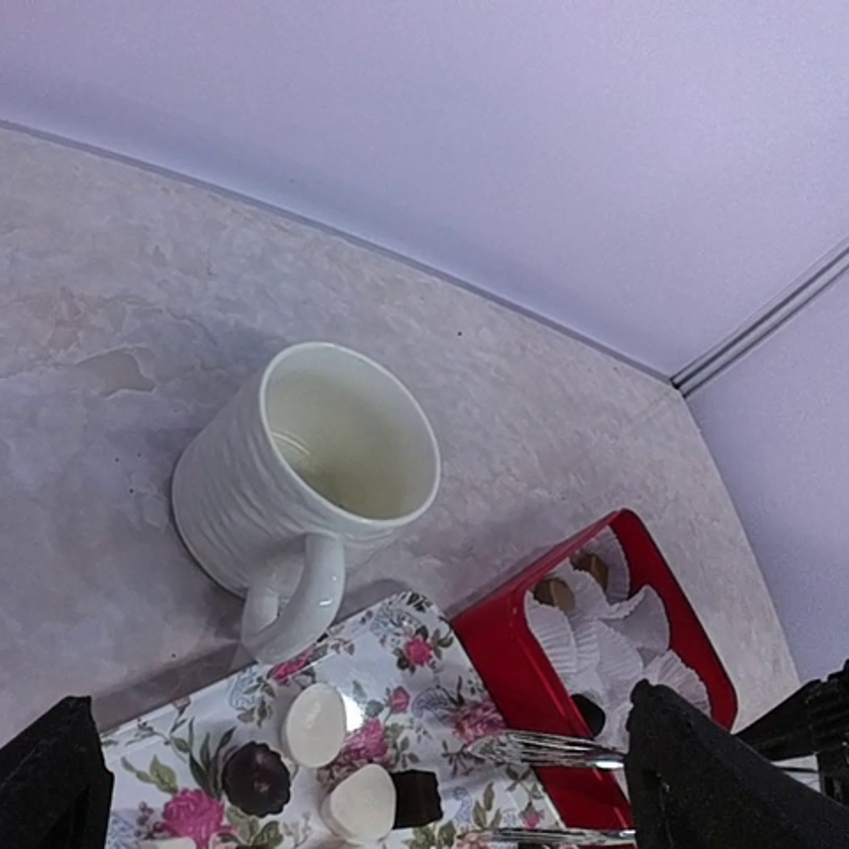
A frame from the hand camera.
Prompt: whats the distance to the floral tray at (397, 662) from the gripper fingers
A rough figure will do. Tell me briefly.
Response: The floral tray is 219 millimetres away.

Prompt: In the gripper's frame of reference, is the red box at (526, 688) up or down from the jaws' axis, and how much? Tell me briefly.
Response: It's 159 millimetres down in the gripper's frame.

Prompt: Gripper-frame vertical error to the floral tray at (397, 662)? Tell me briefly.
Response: The gripper should go 153 millimetres down.

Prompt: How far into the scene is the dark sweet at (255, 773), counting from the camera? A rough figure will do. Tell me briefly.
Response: 211 millimetres from the camera.

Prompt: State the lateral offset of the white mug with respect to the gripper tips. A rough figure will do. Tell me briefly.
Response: 20 millimetres left to line up with the white mug.

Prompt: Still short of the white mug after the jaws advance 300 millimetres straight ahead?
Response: Nope.

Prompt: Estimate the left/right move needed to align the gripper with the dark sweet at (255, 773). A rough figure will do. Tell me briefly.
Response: Close to 39 millimetres left.

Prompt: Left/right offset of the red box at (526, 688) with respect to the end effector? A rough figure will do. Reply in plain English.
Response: 85 millimetres right to line up with the red box at (526, 688).

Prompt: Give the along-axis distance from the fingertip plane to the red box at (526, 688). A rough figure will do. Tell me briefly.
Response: About 138 millimetres, forward only.

